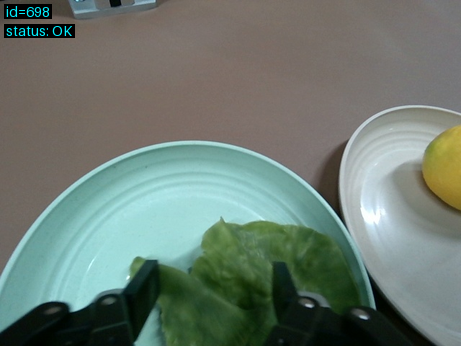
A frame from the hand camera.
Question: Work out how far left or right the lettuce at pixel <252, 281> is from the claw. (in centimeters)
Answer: Right 2.1 cm

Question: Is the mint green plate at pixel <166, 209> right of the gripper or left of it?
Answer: Left

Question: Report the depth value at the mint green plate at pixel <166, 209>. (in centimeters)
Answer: Around 18.4 cm

